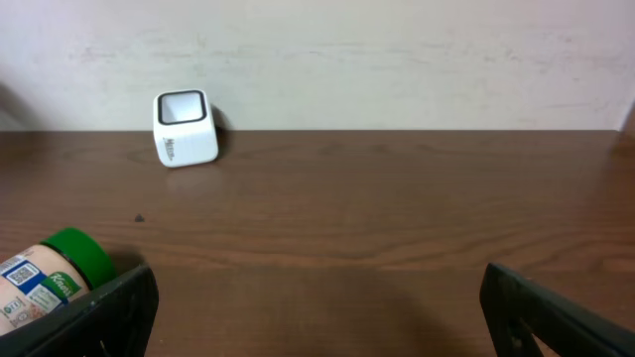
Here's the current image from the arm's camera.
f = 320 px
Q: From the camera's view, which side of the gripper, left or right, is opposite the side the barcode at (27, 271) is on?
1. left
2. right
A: 2
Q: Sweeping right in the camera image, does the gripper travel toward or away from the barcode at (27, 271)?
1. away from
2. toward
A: 1
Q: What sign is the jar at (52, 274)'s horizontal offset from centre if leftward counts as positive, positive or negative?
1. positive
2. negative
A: 1
